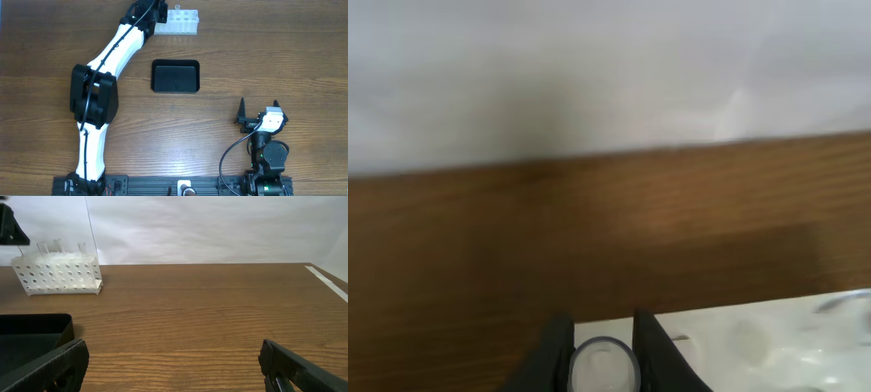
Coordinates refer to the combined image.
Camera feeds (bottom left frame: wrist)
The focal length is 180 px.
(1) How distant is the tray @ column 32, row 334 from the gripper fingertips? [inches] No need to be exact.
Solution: 14 inches
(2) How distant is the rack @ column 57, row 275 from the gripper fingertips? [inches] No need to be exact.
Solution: 17 inches
